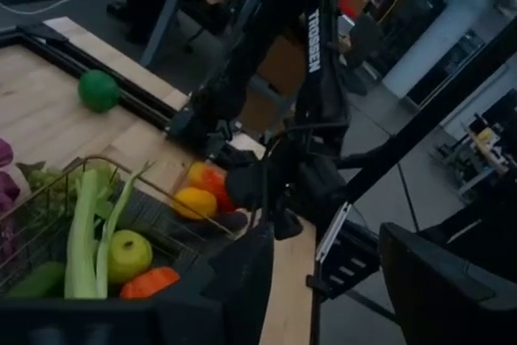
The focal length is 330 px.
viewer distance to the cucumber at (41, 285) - 34.8 centimetres
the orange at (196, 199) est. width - 5.2 centimetres
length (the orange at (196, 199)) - 7.6 centimetres
